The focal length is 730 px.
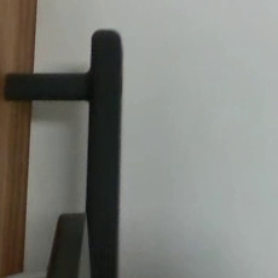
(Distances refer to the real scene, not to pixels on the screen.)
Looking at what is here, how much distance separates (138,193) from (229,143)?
55mm

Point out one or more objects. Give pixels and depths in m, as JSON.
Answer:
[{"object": "handle", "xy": [104, 169], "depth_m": 0.324}]

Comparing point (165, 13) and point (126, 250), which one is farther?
point (165, 13)

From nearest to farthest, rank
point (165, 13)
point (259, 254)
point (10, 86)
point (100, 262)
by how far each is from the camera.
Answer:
point (100, 262) < point (10, 86) < point (259, 254) < point (165, 13)

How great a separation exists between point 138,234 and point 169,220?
0.018m

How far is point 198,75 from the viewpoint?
1.306 feet

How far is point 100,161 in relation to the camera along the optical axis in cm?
32.5

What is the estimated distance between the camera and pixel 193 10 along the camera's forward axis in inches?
16.05

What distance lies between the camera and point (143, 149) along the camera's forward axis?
0.391m

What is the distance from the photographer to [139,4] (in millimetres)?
412

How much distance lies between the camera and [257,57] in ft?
1.303

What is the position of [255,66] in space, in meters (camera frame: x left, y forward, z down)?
(-0.063, 0.396, -0.039)

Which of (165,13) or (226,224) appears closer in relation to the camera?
(226,224)

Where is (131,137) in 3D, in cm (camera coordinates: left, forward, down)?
(0.4, 39.3, -0.1)

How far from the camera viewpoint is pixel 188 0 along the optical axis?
0.410 metres

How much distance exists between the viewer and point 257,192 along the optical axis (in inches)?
14.93

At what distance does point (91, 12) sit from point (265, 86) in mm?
106
